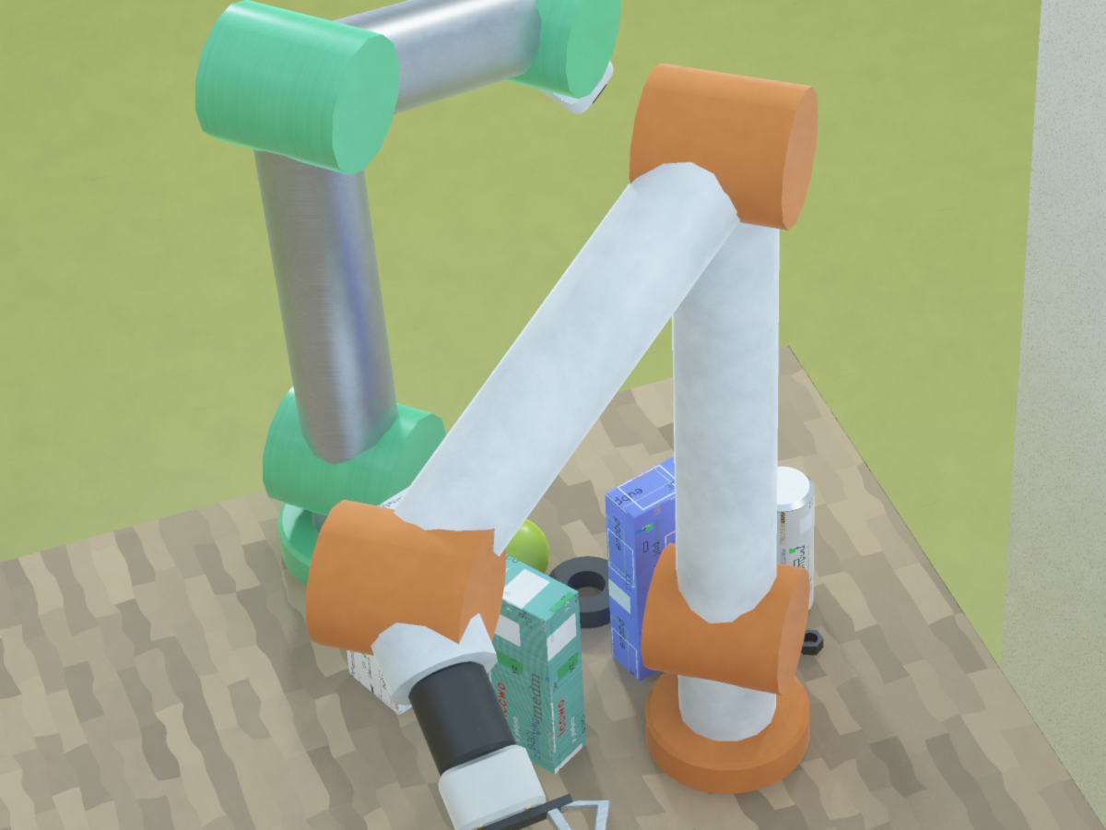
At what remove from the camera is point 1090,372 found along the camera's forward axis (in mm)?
3190

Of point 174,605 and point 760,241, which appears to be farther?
point 174,605

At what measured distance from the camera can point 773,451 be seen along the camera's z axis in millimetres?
2636

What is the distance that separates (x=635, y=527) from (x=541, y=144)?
2.074 metres

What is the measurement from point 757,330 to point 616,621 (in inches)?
16.99

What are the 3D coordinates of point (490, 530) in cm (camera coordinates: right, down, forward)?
(-4.2, 7.8, 238.2)

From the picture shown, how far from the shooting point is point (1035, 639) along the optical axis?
11.504ft

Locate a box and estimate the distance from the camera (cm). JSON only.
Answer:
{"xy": [540, 666], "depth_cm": 275.6}

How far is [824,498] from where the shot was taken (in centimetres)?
306.0

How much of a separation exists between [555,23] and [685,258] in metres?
0.516

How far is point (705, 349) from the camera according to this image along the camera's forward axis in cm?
254.4

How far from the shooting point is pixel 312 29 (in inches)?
104.50

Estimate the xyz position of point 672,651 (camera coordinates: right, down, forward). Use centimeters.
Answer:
(9.2, 18.3, 273.6)

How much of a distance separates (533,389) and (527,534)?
574 millimetres

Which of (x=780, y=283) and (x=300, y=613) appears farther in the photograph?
(x=780, y=283)

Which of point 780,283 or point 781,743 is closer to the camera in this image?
point 781,743

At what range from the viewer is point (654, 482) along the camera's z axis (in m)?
2.811

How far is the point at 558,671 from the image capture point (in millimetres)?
2766
